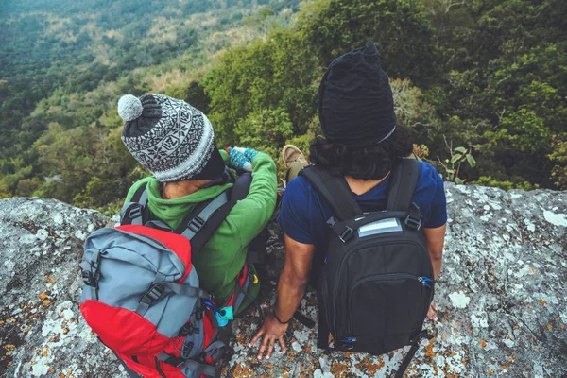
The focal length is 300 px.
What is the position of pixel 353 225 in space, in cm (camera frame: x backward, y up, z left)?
(-125, -15, -29)

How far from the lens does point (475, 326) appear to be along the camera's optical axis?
1857mm

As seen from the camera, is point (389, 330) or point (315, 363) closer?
point (389, 330)

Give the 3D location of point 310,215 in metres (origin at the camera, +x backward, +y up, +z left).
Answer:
(-1.34, -0.12, -0.12)

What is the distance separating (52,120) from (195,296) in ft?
195

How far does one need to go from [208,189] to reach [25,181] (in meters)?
31.7

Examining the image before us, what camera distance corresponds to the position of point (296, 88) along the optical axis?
13.6m

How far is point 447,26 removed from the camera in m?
15.3

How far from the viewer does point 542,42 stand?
11594 mm

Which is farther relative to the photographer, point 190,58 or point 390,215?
point 190,58

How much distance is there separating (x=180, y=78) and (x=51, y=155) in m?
22.3

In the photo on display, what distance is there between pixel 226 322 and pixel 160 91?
40250 mm

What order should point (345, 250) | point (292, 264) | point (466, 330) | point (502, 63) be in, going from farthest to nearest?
point (502, 63)
point (466, 330)
point (292, 264)
point (345, 250)

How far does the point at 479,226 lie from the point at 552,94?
10838 millimetres

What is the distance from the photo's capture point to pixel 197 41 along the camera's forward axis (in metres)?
72.1

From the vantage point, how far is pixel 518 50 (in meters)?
11.8

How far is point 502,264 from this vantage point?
2072mm

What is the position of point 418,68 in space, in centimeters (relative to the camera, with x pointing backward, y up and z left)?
(-1316, 520, -581)

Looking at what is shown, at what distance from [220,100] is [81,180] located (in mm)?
8685

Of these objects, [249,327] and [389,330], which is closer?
[389,330]

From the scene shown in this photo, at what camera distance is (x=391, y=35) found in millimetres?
12484

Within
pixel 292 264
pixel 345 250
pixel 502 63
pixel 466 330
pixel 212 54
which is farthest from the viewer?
pixel 212 54

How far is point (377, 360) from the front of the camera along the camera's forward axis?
5.82ft
